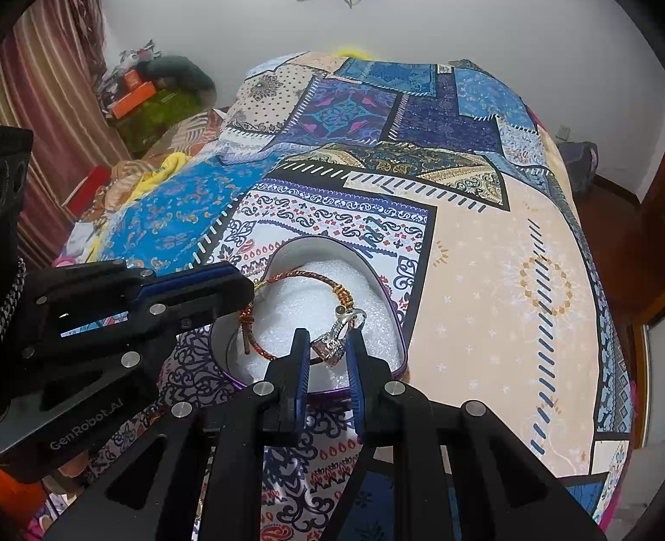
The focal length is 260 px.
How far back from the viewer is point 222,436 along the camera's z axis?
0.055m

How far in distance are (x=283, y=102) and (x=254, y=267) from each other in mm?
451

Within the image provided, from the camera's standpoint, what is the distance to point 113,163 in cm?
119.1

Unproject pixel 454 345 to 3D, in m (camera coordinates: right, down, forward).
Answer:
(0.074, 0.045, 0.144)

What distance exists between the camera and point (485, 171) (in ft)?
0.793

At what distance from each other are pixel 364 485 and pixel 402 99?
60.7 cm

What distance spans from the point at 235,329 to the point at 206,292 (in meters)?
0.037

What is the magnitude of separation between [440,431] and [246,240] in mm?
189

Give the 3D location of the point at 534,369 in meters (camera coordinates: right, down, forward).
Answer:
(0.129, 0.062, 0.123)

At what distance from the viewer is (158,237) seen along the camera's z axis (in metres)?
0.234

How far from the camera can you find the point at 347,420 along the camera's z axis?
12.3 cm

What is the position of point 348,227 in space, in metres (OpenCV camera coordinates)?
(0.013, -0.033, 0.204)

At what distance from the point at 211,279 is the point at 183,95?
68.81 inches

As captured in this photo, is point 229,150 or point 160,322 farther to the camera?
point 229,150

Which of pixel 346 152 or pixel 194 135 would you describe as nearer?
pixel 346 152

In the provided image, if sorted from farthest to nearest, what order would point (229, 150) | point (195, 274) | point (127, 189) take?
point (127, 189), point (229, 150), point (195, 274)

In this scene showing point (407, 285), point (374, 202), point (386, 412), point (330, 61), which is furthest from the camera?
point (330, 61)

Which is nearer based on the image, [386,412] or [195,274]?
[386,412]

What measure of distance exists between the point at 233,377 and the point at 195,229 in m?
0.184

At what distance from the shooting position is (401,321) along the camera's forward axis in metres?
0.158

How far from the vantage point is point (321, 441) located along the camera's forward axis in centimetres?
11.5

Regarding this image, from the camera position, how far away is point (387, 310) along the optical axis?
13.2cm

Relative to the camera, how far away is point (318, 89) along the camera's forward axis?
18.79 inches
